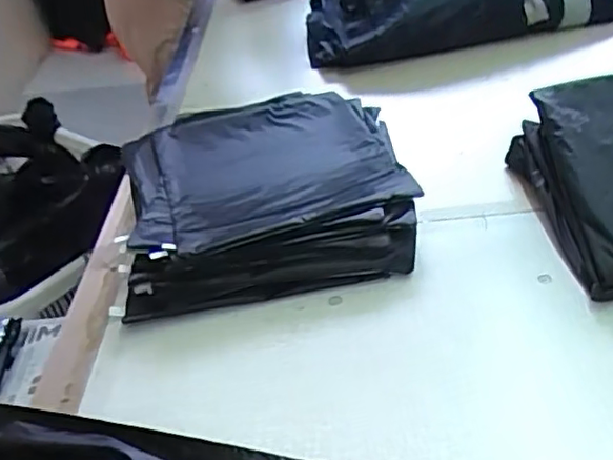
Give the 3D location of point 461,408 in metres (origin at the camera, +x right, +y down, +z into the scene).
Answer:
(0.132, 0.153, 0.536)

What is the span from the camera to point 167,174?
0.881 m

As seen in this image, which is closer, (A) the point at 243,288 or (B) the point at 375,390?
(B) the point at 375,390

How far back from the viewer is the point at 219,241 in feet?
2.292

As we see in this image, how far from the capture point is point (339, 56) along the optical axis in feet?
3.388

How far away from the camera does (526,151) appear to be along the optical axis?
759mm

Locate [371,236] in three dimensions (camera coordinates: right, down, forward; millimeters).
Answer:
(70, 7, 687)

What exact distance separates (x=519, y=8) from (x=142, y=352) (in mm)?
838

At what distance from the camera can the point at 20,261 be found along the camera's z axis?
1.559 meters

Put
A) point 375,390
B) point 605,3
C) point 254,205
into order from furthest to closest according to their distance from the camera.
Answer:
point 605,3, point 254,205, point 375,390

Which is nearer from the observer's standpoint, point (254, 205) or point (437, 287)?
point (437, 287)

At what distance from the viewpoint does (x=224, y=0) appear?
4.677 feet

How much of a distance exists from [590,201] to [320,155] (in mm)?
355

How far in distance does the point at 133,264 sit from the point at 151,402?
0.555 ft

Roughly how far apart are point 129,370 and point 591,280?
0.457m

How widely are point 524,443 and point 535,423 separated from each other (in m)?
0.022

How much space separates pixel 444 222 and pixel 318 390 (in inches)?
10.57

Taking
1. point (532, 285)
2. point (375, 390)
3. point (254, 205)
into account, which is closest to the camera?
point (375, 390)

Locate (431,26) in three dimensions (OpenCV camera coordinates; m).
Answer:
(0.199, -0.319, 1.035)

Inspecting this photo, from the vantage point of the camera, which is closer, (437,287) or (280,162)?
(437,287)

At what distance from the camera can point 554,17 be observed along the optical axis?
107.2 cm

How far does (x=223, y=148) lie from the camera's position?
895 mm

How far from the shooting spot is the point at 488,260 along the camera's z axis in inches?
26.47
